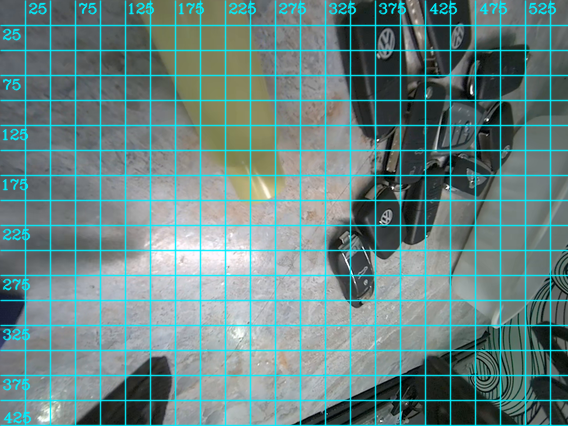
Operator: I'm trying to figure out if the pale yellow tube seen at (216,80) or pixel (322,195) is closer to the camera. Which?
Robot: the pale yellow tube seen at (216,80)
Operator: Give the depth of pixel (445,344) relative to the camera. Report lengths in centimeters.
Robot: about 45.6 cm
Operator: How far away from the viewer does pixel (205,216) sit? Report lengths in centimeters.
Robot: about 13.2 cm
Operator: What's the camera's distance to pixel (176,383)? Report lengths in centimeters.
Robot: about 16.2 cm
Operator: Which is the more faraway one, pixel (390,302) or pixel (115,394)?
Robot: pixel (390,302)
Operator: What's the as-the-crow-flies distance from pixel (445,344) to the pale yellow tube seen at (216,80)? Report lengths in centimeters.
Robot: about 55.7 cm
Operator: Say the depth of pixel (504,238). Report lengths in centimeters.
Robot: about 27.7 cm
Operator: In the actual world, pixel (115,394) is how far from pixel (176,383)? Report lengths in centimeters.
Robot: about 10.4 cm
